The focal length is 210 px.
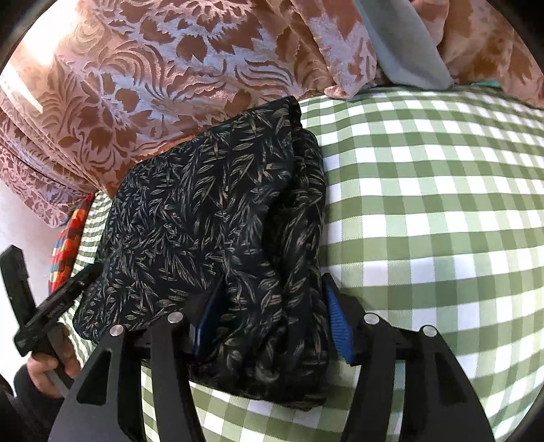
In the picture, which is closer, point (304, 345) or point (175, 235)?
point (304, 345)

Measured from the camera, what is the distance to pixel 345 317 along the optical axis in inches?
2.98

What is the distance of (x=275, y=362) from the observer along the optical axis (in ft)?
0.258

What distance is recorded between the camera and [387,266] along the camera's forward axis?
0.337 feet

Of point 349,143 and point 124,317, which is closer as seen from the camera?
point 124,317

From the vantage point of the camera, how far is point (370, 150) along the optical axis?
0.456 feet

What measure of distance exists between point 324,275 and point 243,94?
269 mm

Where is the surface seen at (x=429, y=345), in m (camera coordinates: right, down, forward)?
(0.058, 0.043, 0.051)

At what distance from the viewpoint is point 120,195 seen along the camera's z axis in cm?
21.1

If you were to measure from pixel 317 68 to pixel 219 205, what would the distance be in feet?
0.673

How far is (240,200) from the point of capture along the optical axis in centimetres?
11.5

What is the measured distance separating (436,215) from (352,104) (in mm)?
134

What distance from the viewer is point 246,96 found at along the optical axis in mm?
256

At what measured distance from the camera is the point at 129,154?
1.113 ft

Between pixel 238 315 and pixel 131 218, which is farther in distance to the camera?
pixel 131 218

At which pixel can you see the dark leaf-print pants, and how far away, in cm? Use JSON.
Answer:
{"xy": [218, 211], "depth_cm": 12.5}

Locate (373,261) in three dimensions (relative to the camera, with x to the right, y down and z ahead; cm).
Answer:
(5.8, 1.9, 10.8)

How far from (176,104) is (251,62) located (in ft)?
0.463
